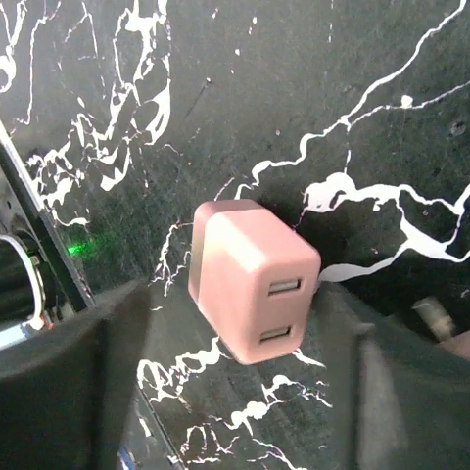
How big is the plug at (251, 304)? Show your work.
Real span ≈ 5.2 cm
Opposite edges: (246, 364), (260, 205)
Span in pixels = √((260 − 246)² + (364 − 205)²) = 160 px
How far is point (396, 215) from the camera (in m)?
0.130
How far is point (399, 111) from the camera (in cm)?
12.1
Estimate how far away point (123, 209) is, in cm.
22.4
